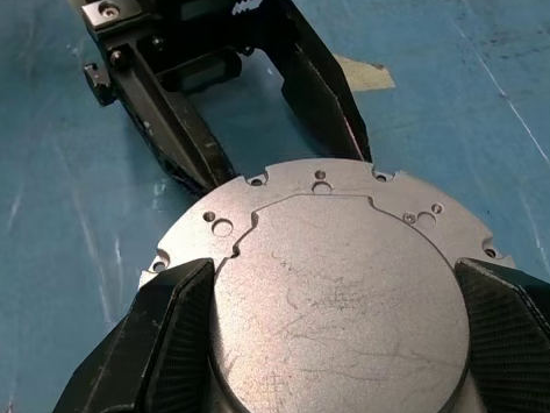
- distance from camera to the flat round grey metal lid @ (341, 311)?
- 92 millimeters
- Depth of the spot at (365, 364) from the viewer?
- 85 millimeters
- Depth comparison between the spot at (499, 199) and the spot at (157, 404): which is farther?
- The spot at (499, 199)
